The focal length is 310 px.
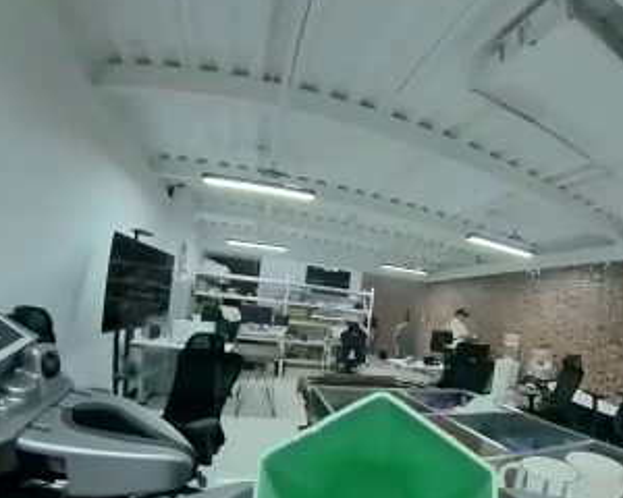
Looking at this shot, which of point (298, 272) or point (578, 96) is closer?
point (578, 96)

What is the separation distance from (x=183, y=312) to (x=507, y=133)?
391.3cm

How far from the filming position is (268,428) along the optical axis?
2.989 metres

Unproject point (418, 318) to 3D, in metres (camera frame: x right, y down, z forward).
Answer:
(1.861, 1.180, 5.196)

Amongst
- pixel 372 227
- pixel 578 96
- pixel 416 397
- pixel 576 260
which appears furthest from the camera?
pixel 372 227

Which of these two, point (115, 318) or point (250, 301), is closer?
point (115, 318)

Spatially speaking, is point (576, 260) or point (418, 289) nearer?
point (576, 260)

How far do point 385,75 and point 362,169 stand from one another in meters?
1.471

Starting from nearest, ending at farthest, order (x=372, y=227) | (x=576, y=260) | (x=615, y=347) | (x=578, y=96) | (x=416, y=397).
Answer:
(x=416, y=397) < (x=578, y=96) < (x=615, y=347) < (x=576, y=260) < (x=372, y=227)

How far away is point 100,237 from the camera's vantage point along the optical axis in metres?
2.727

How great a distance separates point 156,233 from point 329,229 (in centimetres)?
249.0

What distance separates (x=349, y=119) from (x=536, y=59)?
54.86 inches

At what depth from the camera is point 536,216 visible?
11.529 ft

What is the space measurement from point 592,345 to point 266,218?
5095 mm

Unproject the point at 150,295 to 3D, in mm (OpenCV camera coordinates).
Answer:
(-1511, 375, 2885)

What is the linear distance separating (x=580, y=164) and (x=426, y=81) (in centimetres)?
165.5

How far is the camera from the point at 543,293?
401.3 cm

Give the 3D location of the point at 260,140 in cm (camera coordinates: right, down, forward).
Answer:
(-52.1, -109.8, 328.5)

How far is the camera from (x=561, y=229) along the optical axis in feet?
11.832

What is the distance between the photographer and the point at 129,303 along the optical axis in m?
2.478

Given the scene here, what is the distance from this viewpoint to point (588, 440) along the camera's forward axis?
1.152ft

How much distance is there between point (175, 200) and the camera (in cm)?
473.4

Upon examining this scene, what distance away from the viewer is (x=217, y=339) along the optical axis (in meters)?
2.010
